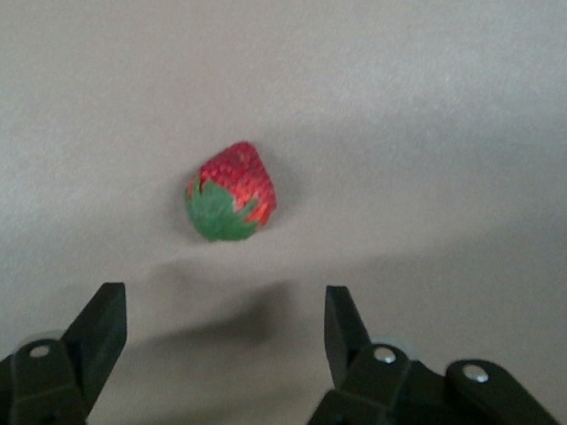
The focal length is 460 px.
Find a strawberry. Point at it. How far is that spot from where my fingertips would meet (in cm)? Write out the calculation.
Where the fingertips would meet: at (224, 321), depth ~ 16.4 cm
Strawberry: at (230, 198), depth ~ 15.8 cm
Ahead = object depth - fingertip depth = 15.8 - 16.4 = -0.6 cm
Right of the fingertips ~ 0.2 cm
Down from the fingertips ~ -4.5 cm
Distance = sqrt(ahead**2 + right**2 + down**2) = sqrt((-0.6)**2 + 0.2**2 + (-4.5)**2) = 4.5 cm
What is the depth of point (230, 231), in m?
0.161
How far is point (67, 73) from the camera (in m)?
0.178
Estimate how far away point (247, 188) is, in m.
0.160
